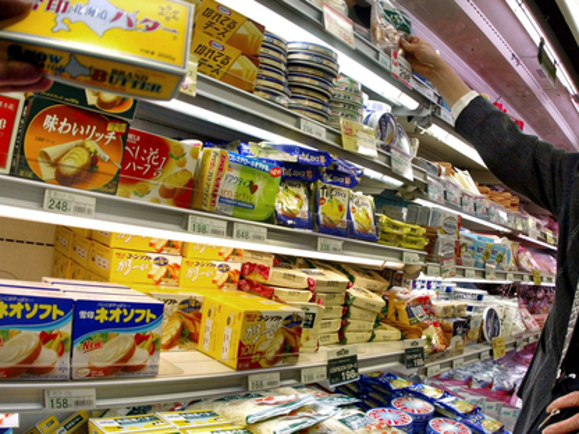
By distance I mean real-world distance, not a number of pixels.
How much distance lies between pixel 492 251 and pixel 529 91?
106cm

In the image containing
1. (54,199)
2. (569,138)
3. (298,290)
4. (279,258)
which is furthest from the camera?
(569,138)

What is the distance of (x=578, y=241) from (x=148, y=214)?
1073 millimetres

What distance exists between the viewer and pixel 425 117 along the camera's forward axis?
244cm

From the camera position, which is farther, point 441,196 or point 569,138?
point 569,138

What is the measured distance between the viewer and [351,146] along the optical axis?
2.09 meters

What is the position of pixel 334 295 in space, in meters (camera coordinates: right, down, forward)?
(0.18, 0.31, 2.22)

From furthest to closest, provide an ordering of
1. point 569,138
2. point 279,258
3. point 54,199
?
point 569,138 > point 279,258 > point 54,199

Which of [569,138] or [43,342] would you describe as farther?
[569,138]

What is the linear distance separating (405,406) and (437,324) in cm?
48

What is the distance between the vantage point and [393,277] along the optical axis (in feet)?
9.63

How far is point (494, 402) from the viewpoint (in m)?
3.04

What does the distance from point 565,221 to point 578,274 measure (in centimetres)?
17

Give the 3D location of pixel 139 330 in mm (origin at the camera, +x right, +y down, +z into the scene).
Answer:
(-350, 273, 1433)

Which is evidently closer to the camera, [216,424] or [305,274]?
[216,424]

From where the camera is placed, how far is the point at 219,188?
1.62 metres

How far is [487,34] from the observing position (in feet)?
9.36

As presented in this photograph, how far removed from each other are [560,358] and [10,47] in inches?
49.7

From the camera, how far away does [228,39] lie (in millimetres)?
1713

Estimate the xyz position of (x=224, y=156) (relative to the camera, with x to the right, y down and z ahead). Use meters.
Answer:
(-0.17, -0.17, 1.65)

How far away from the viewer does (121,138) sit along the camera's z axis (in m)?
1.43

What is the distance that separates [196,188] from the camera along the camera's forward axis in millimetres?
1609

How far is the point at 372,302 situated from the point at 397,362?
0.88 ft
